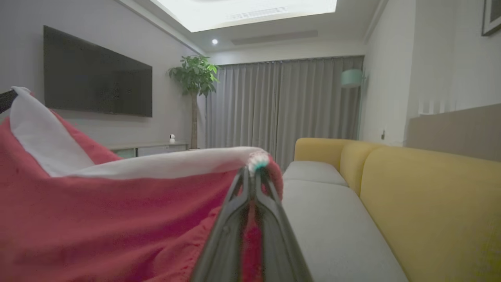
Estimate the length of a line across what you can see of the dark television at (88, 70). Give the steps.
True size ≈ 119.9 cm
Edges: (43, 68), (152, 74)
Apparent size = √((152 − 43)² + (74 − 68)²) = 109 px
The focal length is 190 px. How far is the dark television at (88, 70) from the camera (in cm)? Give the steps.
Depth = focal length × true size / apparent size = 190 × 119.9 / 109 = 209.0 cm
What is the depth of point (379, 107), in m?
2.146
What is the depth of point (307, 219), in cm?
81.7
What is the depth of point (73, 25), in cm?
181.2
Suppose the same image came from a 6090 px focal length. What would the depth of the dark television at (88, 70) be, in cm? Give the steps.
Depth = focal length × true size / apparent size = 6090 × 119.9 / 109 = 6699.0 cm
